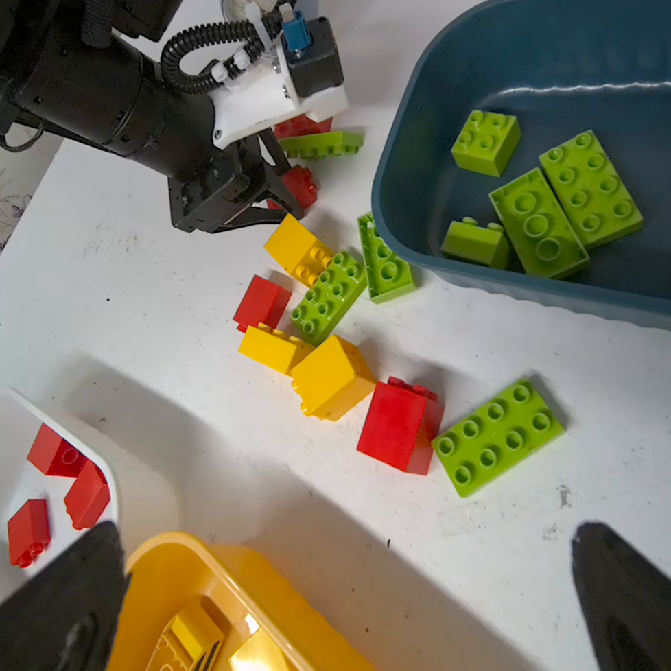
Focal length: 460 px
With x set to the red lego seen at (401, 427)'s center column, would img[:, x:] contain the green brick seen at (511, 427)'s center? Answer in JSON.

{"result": "yes"}

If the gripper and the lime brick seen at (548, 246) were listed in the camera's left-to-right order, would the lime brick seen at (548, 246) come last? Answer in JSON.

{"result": "yes"}

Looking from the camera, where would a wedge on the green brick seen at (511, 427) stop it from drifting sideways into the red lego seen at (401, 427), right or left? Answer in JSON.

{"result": "left"}

